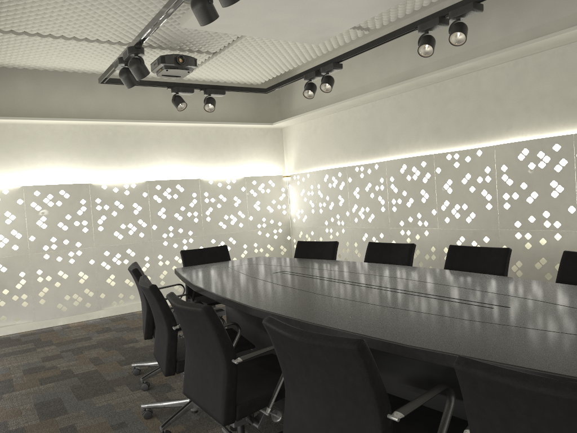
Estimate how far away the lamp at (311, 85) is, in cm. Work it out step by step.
Edge pixels: (319, 69), (307, 98)
Actual size: about 24.5 cm
Size in the image = sqrt((319 - 307)^2 + (98 - 69)^2) = 31 px
Focal length: about 500 px
Depth = focal length * actual size / size in the image = 500 * 24.5 / 31 = 395.2 cm
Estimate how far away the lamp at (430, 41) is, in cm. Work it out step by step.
Edge pixels: (444, 16), (422, 56)
Actual size: about 26.4 cm
Size in the image = sqrt((444 - 422)^2 + (56 - 16)^2) = 46 px
Depth = focal length * actual size / size in the image = 500 * 26.4 / 46 = 287.0 cm
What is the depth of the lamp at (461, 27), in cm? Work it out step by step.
Edge pixels: (476, 2), (452, 45)
Actual size: about 26.5 cm
Size in the image = sqrt((476 - 452)^2 + (45 - 2)^2) = 49 px
Depth = focal length * actual size / size in the image = 500 * 26.5 / 49 = 270.4 cm
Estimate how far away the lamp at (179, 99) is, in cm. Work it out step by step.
Edge pixels: (181, 86), (181, 111)
Actual size: about 19.6 cm
Size in the image = 111 - 86 = 25 px
Depth = focal length * actual size / size in the image = 500 * 19.6 / 25 = 392.0 cm
